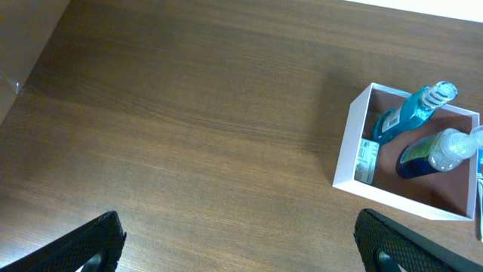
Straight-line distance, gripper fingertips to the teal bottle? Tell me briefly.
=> About 0.421 m.
